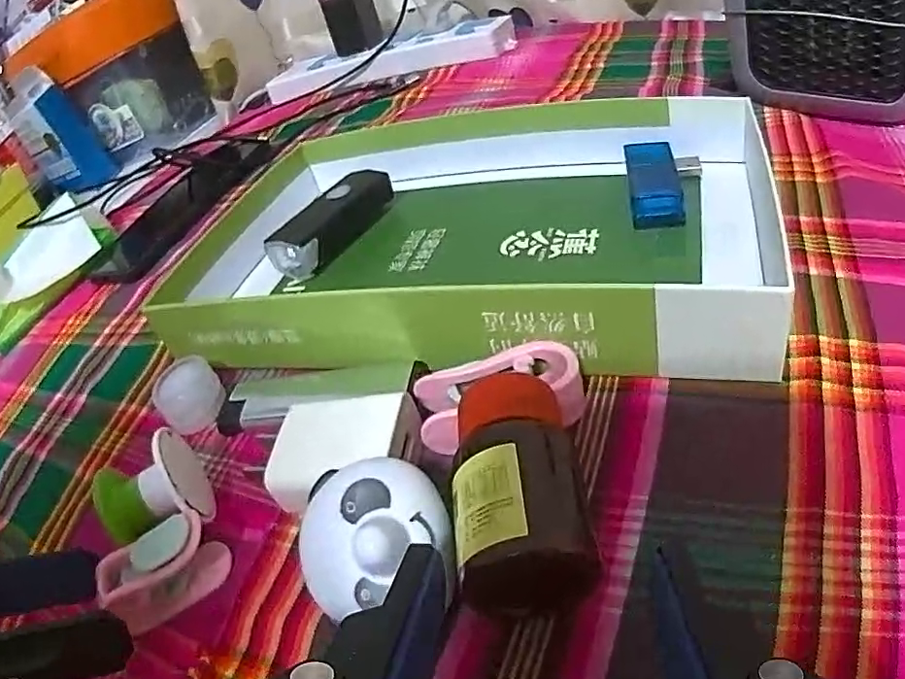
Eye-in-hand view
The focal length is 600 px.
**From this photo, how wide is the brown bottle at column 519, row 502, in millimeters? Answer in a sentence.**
The span of the brown bottle at column 519, row 502 from edge to edge is 28 millimeters.

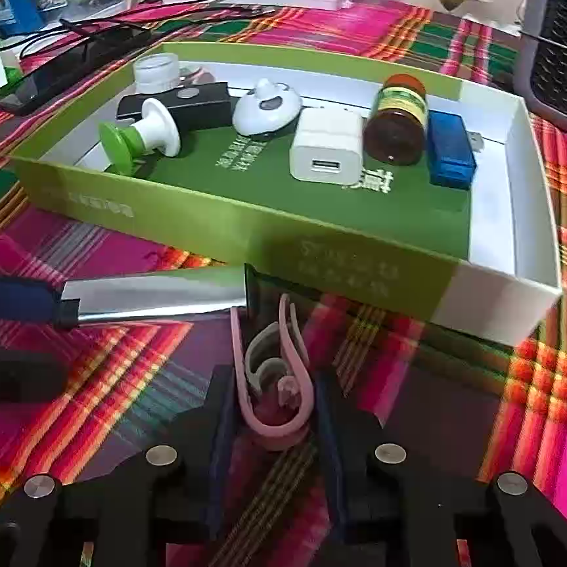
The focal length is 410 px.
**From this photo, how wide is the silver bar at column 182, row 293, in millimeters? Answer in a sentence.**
The span of the silver bar at column 182, row 293 from edge to edge is 18 millimeters.

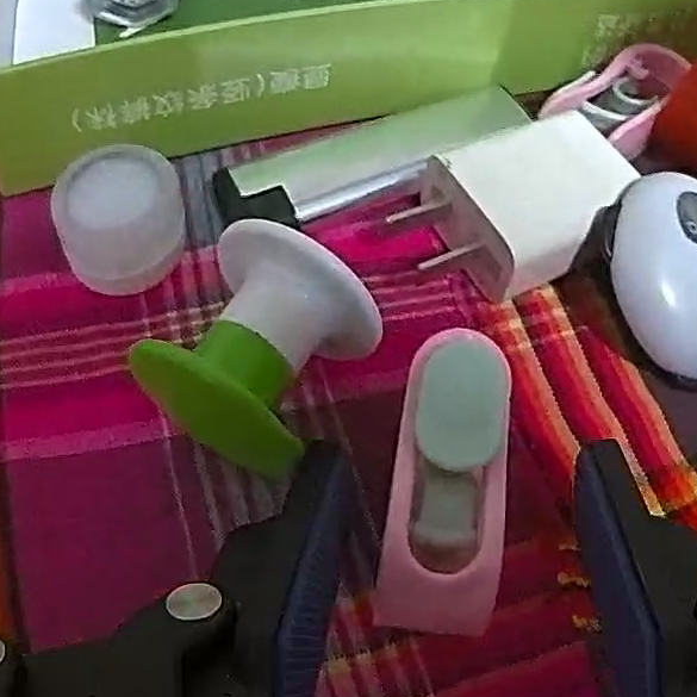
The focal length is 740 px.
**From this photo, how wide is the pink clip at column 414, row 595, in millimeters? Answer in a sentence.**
The span of the pink clip at column 414, row 595 from edge to edge is 17 millimeters.

